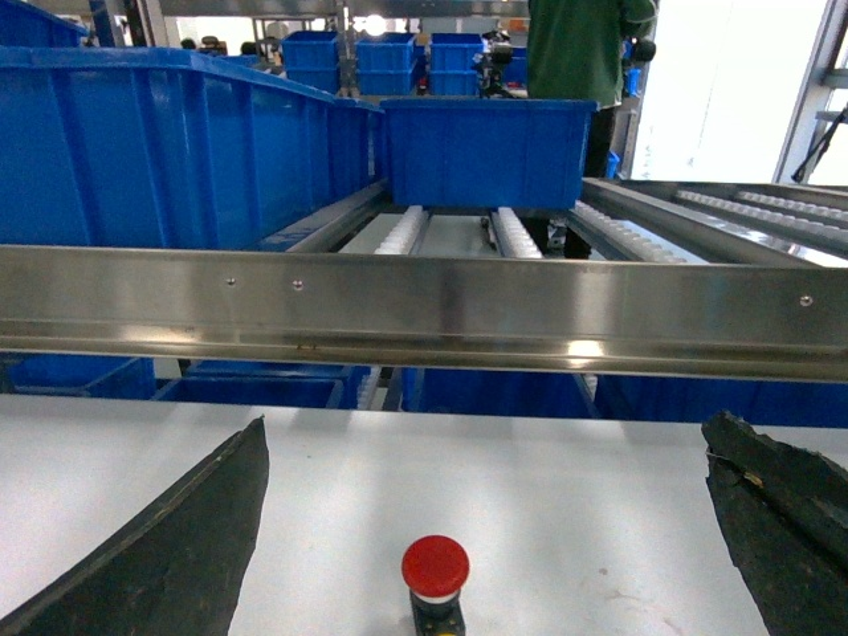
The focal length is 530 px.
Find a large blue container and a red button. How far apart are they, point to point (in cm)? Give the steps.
Large blue container: pixel (157, 146), depth ≈ 42.0 cm
Red button: pixel (433, 566), depth ≈ 29.7 cm
Gap across the image ≈ 35.4 cm
Depth gap = 42.0 - 29.7 = 12.3 cm
Total distance = √(gap across the image² + depth gap²) = √(35.4² + 12.3²) = 37.5 cm
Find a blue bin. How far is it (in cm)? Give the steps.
Pixel: (440, 138)
Opposite edges: (390, 151), (583, 155)
Apparent size = √((583 - 390)² + (155 - 151)²) = 193 px
Actual size ≈ 32.2 cm
Distance = focal length · actual size / apparent size = 530 · 32.2 / 193 = 88.4 cm
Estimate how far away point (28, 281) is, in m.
0.44
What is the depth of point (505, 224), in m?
0.74
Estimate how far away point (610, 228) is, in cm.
76.3
